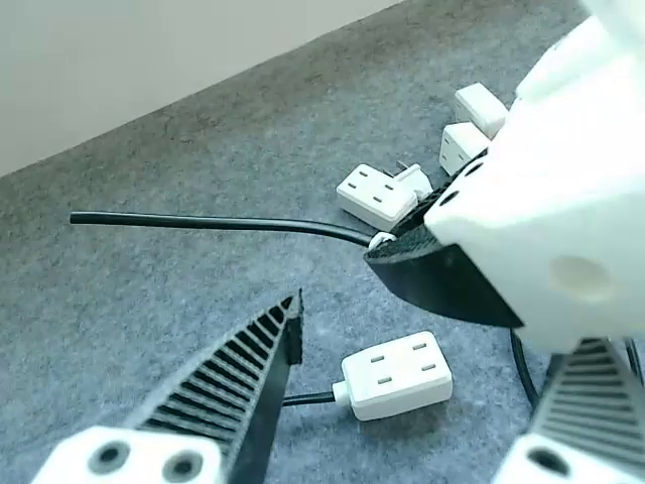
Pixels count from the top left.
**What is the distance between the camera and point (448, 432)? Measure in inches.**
8.7

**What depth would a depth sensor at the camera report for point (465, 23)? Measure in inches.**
17.8

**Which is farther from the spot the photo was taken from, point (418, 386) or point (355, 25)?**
point (355, 25)

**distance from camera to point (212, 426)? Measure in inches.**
3.3

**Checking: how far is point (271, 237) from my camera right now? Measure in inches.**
12.8

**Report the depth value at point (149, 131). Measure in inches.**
17.5

